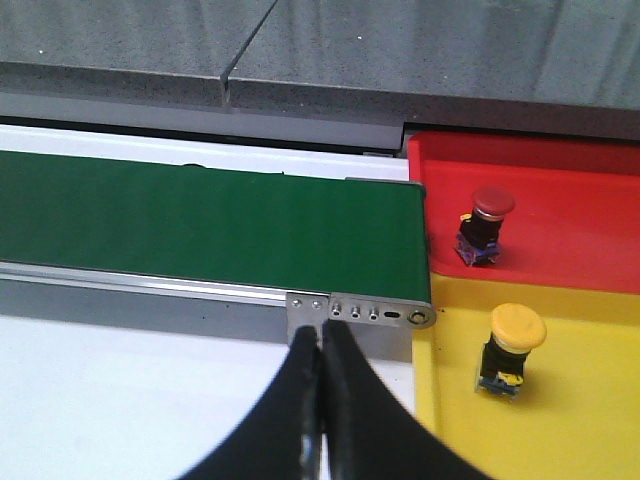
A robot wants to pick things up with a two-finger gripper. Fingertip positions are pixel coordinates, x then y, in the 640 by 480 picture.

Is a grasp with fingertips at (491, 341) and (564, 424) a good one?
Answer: No

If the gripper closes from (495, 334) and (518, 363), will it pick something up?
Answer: No

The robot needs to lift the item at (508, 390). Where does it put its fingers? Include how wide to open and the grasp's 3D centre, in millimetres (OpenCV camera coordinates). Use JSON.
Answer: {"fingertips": [[468, 332], [548, 370]], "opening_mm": 59, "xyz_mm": [139, 89, 362]}

